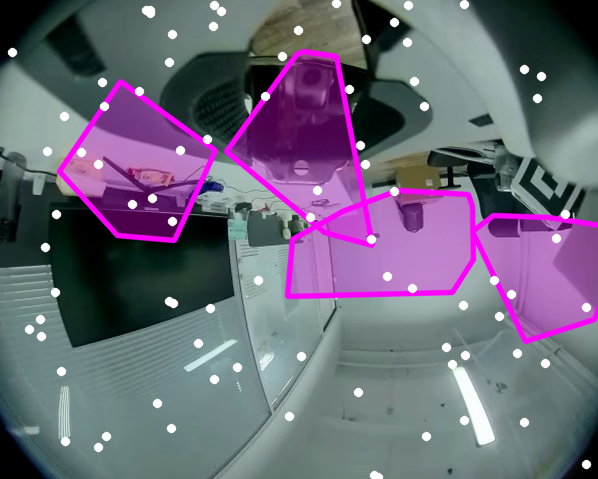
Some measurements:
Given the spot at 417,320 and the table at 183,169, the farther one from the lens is the spot at 417,320.
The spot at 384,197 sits 8.8 ft from the camera.
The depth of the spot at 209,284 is 1.8 ft.
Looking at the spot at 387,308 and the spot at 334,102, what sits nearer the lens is the spot at 334,102.
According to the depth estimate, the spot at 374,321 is 9.3 ft from the camera.
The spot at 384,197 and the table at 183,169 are 10.1 ft apart.
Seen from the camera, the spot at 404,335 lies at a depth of 8.3 ft.
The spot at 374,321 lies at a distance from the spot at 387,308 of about 1.4 ft.
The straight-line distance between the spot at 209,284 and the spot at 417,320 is 12.0 ft.
